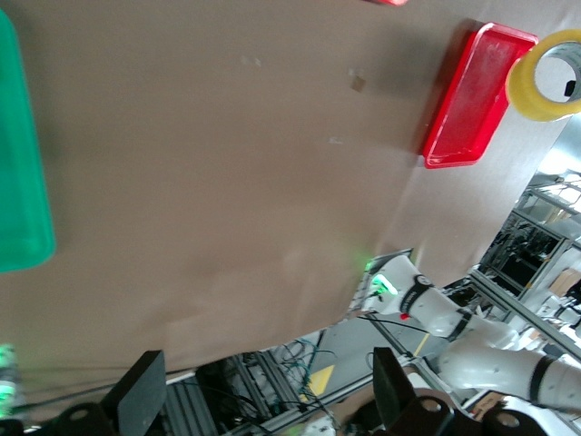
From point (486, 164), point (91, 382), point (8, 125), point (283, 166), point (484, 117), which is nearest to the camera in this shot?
point (8, 125)

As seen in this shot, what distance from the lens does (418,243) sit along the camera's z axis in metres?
1.154

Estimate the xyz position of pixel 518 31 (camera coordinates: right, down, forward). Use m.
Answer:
(0.512, -0.433, 0.793)

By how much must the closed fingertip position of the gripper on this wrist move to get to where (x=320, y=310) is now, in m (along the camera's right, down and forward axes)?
(0.090, 0.202, 0.889)

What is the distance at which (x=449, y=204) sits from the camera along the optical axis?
112.1cm

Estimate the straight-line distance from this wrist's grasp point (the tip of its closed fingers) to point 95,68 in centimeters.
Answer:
43.1

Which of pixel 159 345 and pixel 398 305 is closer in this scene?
pixel 159 345

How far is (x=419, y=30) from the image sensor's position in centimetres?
66.3

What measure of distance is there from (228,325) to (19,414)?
16.63 inches

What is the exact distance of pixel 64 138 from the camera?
17.75 inches

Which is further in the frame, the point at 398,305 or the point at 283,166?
the point at 398,305

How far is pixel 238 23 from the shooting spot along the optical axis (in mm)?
486

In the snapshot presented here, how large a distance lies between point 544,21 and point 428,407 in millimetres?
1088

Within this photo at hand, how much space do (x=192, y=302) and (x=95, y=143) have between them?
39.1 centimetres

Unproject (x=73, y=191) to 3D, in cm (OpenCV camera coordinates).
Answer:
(-31.0, -4.3, 49.2)

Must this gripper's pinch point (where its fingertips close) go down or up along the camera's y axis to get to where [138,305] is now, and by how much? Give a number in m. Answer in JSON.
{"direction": "down", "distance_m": 0.098}

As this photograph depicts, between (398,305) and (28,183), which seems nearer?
(28,183)

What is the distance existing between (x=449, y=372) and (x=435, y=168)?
1.732 feet

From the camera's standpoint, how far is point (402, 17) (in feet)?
2.054

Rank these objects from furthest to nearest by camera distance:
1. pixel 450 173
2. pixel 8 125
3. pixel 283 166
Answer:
pixel 450 173 > pixel 283 166 > pixel 8 125

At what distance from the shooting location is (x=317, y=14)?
1.768ft

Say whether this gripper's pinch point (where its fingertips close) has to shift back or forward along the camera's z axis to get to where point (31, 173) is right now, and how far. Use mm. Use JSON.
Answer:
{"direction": "forward", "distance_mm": 272}

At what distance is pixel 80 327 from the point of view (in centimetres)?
62.7

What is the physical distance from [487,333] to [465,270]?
0.732m

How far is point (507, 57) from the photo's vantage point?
856 millimetres

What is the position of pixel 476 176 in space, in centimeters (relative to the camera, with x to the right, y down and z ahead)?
(58.1, -14.4, 111.3)

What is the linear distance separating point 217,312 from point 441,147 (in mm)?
703
